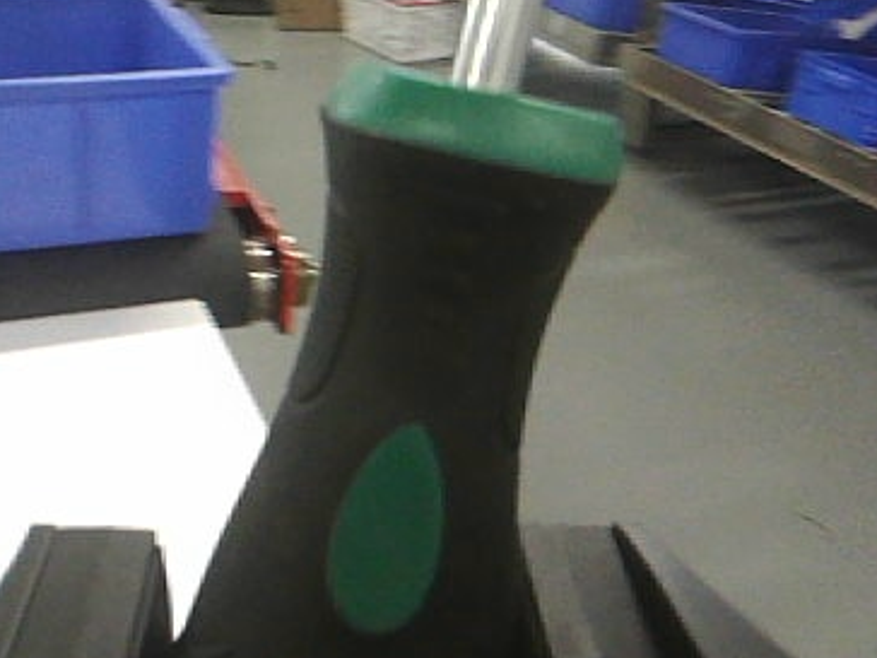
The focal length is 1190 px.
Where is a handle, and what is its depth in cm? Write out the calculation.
Pixel: (345, 651)
Opposite edges: (248, 482), (516, 534)
Span in pixels = sqrt((516 - 248)^2 + (534 - 482)^2) = 273 px
Physical span: about 2.3 cm
Depth = focal length * physical span / span in pixels = 1190 * 2.3 / 273 = 10.0 cm
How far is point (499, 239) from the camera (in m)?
0.10
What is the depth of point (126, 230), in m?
1.14
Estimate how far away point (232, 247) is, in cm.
116.9
